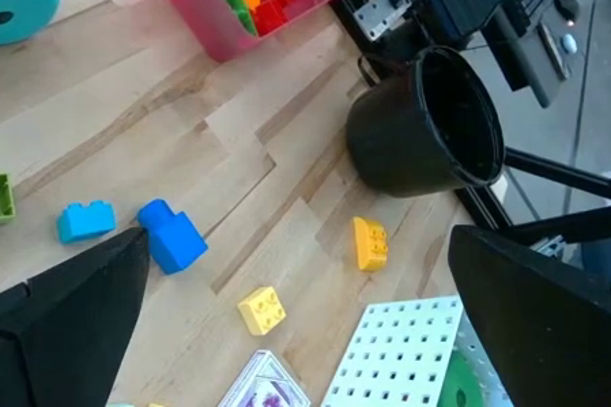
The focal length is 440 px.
Q1. Is the yellow block at pixel (261, 309) or is the pink tray the farther one from the camera?
A1. I'd go with the pink tray.

Q2. Measure the width of the yellow block at pixel (261, 309) from the image. Roughly is fine.
A2. I'd put it at 0.03 metres.

